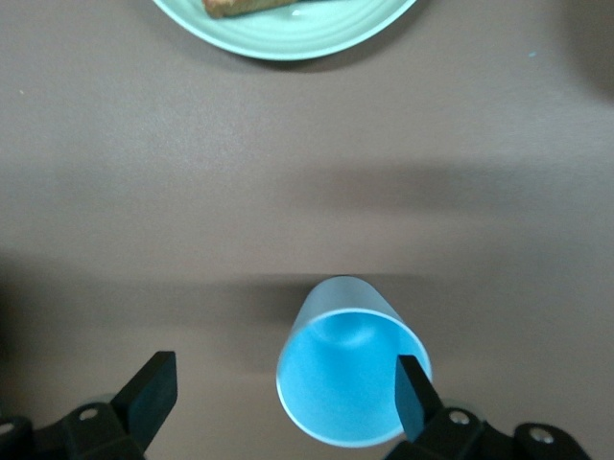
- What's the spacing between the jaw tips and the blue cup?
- Roughly 11.2 centimeters.
